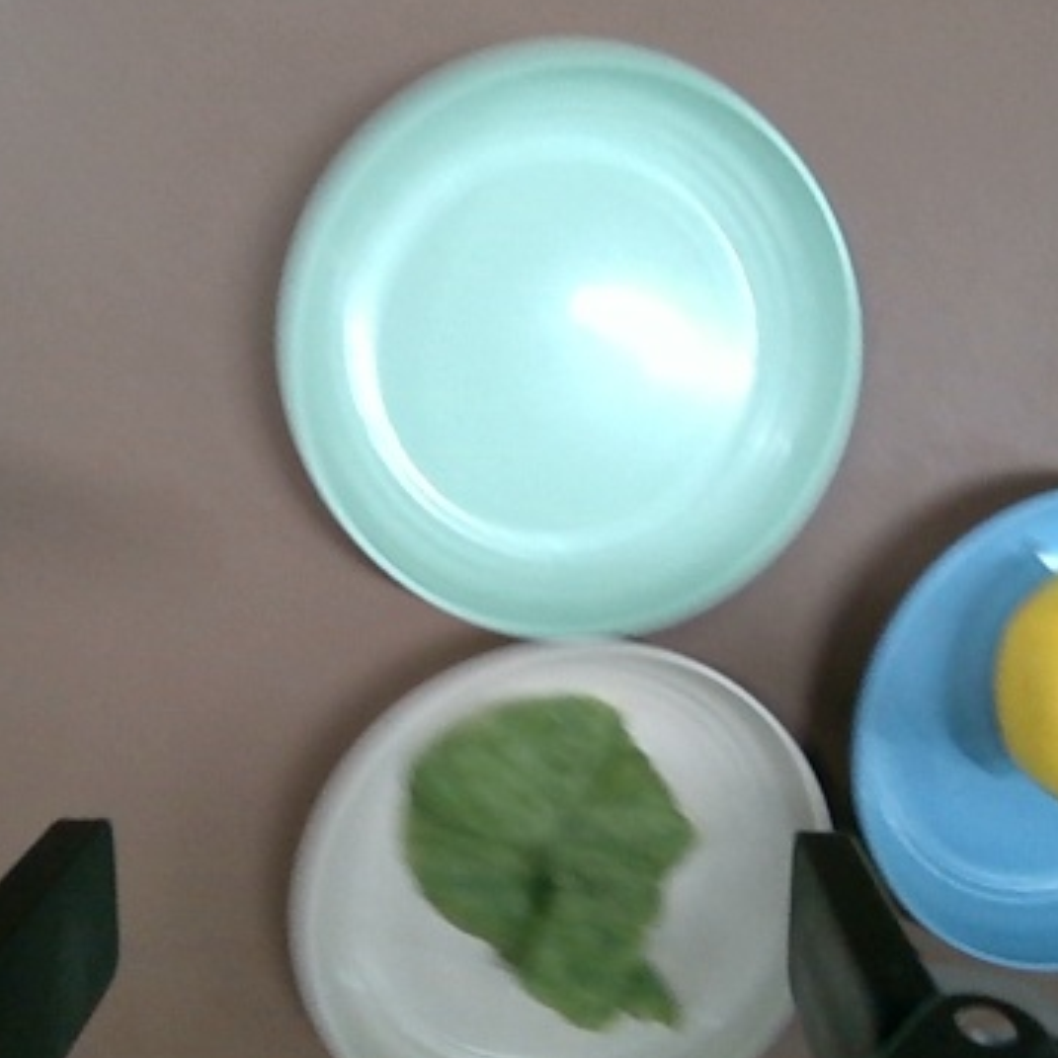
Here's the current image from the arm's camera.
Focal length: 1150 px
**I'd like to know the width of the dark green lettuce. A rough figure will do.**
99 mm

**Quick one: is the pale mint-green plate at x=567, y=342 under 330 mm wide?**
Yes

